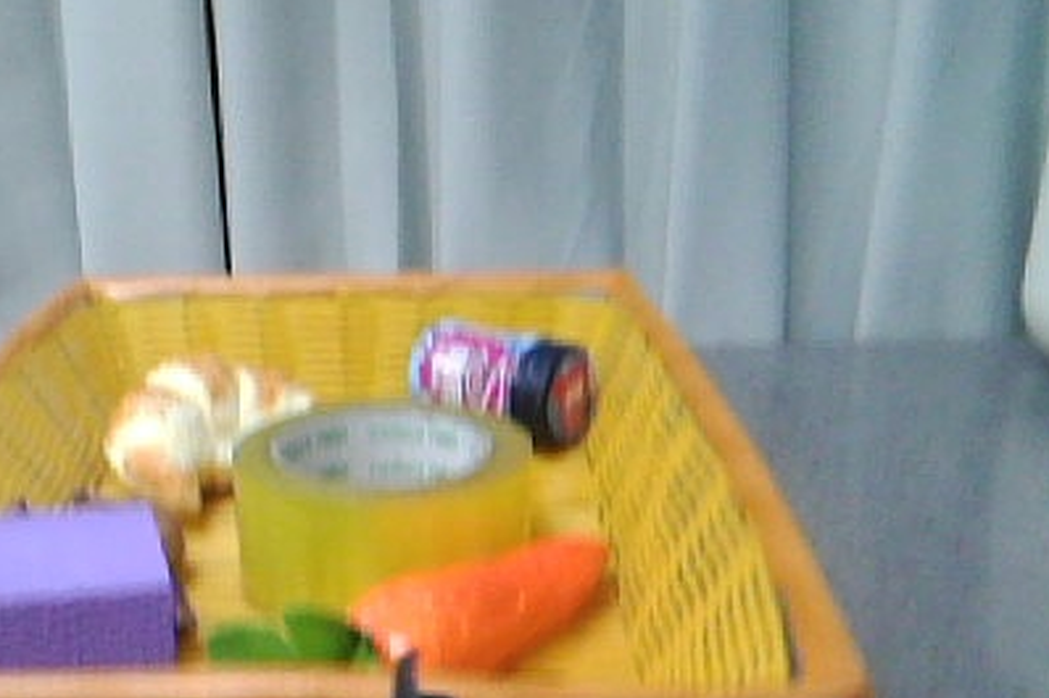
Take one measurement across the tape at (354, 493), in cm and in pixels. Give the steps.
True span ≈ 10.2 cm
Edges: (239, 514), (528, 491)
Apparent span = √((528 − 239)² + (514 − 491)²) = 290 px
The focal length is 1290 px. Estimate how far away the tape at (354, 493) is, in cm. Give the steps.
Distance from the camera = focal length × true span ÷ apparent span = 1290 × 10.2 ÷ 290 = 45.4 cm
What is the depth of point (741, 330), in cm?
78.9
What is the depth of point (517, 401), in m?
0.58
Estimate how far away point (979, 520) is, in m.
0.54
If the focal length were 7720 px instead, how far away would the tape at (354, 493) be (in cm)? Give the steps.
Distance from the camera = focal length × true span ÷ apparent span = 7720 × 10.2 ÷ 290 = 271.5 cm
